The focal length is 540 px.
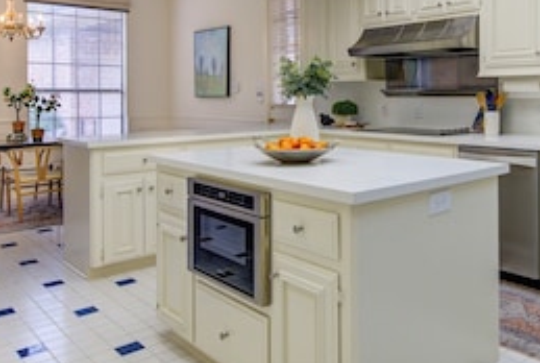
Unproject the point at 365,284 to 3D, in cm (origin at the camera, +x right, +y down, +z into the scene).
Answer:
(33, 33, 182)

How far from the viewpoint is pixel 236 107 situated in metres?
6.56

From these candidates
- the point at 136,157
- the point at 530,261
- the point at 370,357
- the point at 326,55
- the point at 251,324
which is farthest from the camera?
the point at 326,55

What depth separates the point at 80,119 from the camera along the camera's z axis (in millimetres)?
7504

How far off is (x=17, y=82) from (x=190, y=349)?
5.15m

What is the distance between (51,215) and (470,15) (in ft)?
15.3

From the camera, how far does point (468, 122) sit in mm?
4121

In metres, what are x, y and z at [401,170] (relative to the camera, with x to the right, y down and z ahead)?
(0.55, -0.05, 2.16)

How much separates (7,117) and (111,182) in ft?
11.8

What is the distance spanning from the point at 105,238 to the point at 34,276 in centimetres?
59

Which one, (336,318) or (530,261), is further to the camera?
(530,261)

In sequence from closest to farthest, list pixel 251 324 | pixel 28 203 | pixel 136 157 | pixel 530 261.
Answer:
pixel 251 324
pixel 530 261
pixel 136 157
pixel 28 203

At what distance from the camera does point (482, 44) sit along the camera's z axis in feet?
11.7

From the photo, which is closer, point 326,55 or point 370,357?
point 370,357

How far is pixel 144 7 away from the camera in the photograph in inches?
296

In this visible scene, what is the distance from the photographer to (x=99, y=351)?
3.05 meters

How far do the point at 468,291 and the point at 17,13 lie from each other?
5910 millimetres

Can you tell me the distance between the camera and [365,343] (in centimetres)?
184

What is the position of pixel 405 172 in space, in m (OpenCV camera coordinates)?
(0.55, -0.04, 2.10)

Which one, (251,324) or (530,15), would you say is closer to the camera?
(251,324)

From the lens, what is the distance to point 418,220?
1935mm

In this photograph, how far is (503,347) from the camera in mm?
2639

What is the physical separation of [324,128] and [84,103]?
12.4 feet
